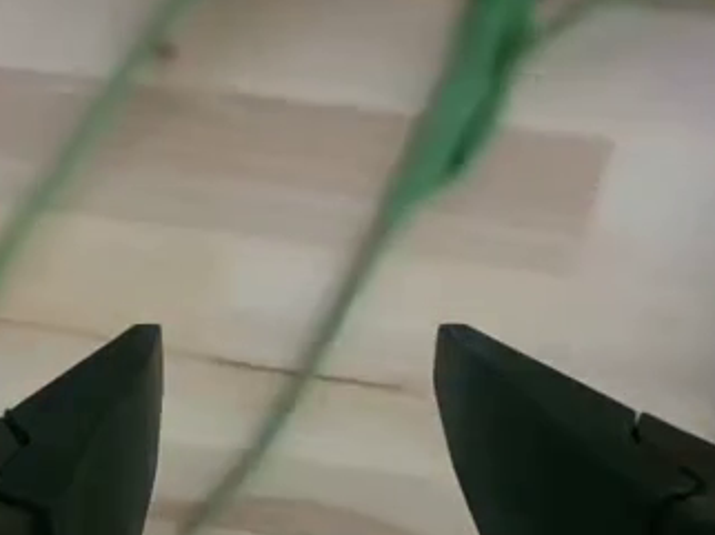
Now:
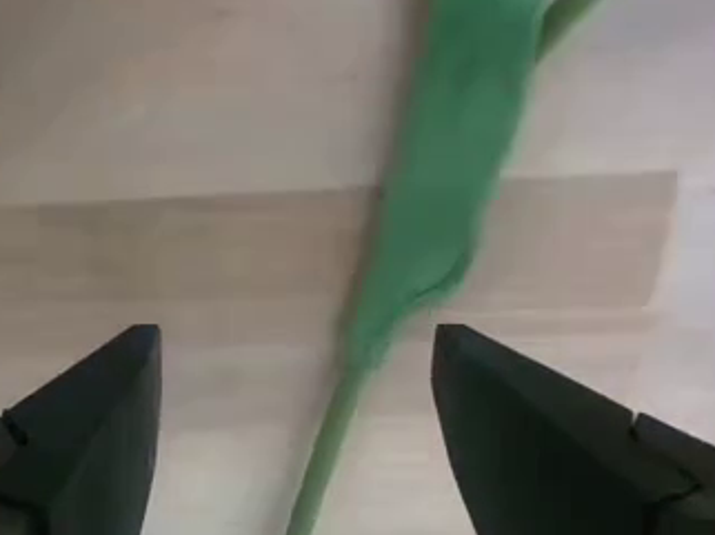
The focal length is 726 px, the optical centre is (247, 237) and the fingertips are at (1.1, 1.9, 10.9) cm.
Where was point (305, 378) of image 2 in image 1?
[355, 222]
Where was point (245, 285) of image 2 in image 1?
[331, 157]
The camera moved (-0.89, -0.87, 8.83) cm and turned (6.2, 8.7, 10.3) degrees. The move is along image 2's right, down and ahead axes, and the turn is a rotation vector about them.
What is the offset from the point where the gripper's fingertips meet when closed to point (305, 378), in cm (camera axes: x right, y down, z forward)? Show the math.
In image 1: (355, 222)
Lens distortion: small
Corrected for the turn = (355, 222) rotated by (-6.2, -8.7, -10.3) degrees = (247, 291)
Parallax in y = 291 − 378 = -87 px
Pixels from centre = 291 − 237 = 54 px
Depth = (focal length × move down − pixels from centre × move ahead) / parallax = (726 × (-0.87) − 54 × 8.83) / (-87) = (-631.62 − 476.82) / (-87) = -1108.44 / (-87) = 12.7 cm
Right of the camera = (x − centre x) × depth / focal length = (305 − 247) × 12.7 / 726 = 1.0 cm
Down from the camera = (y − centre y) × depth / focal length = (378 − 237) × 12.7 / 726 = 2.5 cm
Offset = (right, down, depth) − fingertips = (1.0, 2.5, 12.7) − (1.1, 1.9, 10.9) = (-0.1, 0.6, 1.8) cm
Would closing now pinch that exact spot? no
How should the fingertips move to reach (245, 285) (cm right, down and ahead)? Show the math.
In image 1: (331, 157)
Lens distortion: small
Corrected for the turn = (331, 157) rotated by (-6.2, -8.7, -10.3) degrees = (212, 232)
Parallax in y = 232 − 285 = -53 px
Pixels from centre = 232 − 237 = -5 px
Depth = (focal length × move down − pixels from centre × move ahead) / parallax = (726 × (-0.87) − (-5) × 8.83) / (-53) = (-631.62 − (-44.15)) / (-53) = -587.47 / (-53) = 11.1 cm
Right of the camera = (x − centre x) × depth / focal length = (245 − 247) × 11.1 / 726 = 0.0 cm
Down from the camera = (y − centre y) × depth / focal length = (285 − 237) × 11.1 / 726 = 0.7 cm
Offset = (right, down, depth) − fingertips = (0.0, 0.7, 11.1) − (1.1, 1.9, 10.9) = (-1.1, -1.2, 0.2) cm
Would closing now pinch that exact spot? maybe
